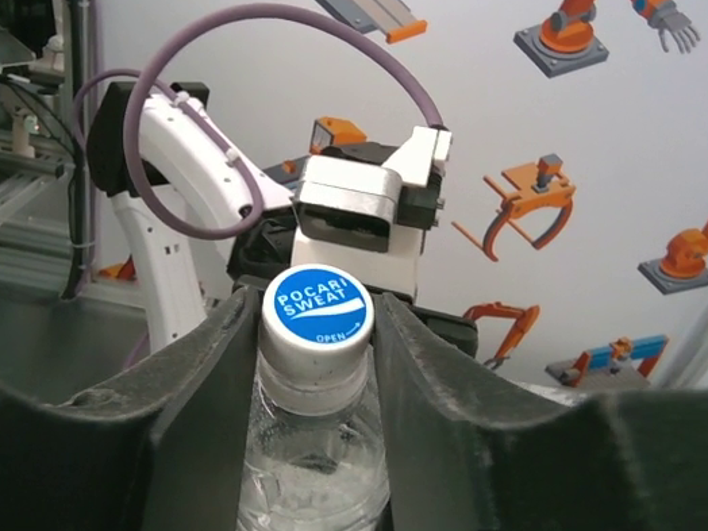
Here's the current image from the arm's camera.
> how long is the white cap actually, not in the image
(Unit: mm) Digits only.
41
> Who's farther from the camera here, the white cap or the bottle?
bottle
> The white cap: how wide? (Unit: mm) Digits only.
27
